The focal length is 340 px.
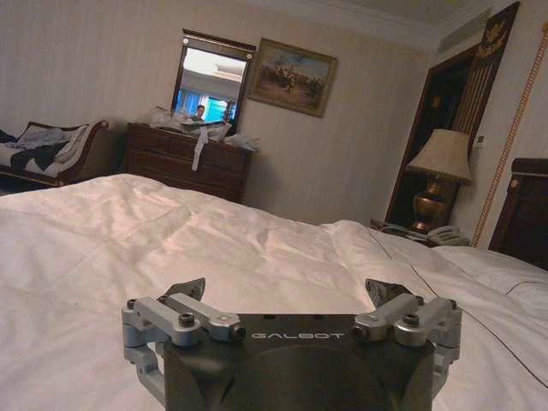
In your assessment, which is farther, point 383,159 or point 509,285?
point 383,159

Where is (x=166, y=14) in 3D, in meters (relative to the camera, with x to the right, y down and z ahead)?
(-1.060, -1.977, 3.405)

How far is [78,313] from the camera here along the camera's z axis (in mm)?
510

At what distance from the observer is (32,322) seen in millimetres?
462

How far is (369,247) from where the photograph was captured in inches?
47.67

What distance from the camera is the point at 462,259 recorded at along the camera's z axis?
1.526m

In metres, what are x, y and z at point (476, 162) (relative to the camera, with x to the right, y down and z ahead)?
(1.450, -0.321, 2.338)

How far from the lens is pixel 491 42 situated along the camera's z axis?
2451mm

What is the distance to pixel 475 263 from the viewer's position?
1472 millimetres

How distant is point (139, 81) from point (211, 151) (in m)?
1.217

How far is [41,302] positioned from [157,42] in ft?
11.719

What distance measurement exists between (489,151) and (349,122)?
1.597 metres

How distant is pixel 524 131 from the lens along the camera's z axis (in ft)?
6.406

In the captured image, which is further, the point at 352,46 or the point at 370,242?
the point at 352,46

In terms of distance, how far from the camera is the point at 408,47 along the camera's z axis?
347.7cm

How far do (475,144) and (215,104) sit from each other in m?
2.426

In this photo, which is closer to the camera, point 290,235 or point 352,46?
point 290,235

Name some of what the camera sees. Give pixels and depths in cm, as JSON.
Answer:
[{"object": "white sheet", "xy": [129, 232], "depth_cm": 88.0}]
